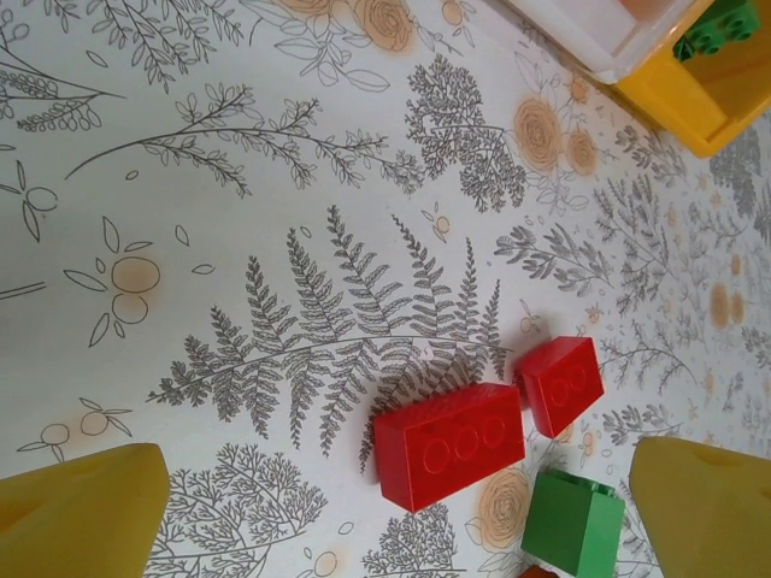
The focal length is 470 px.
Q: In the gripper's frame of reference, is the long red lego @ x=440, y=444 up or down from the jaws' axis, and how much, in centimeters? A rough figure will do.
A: Down by 6 centimeters
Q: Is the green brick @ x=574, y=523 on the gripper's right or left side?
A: Right
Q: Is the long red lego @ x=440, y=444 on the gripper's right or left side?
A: Right
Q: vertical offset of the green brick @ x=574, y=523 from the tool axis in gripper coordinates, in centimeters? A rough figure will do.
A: Down by 12 centimeters
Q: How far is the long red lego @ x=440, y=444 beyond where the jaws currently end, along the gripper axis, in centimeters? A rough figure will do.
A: 6 centimeters
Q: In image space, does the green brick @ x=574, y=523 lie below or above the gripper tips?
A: Below
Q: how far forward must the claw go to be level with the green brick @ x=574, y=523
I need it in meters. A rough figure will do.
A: 0.08 meters
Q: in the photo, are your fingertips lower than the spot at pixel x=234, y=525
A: No
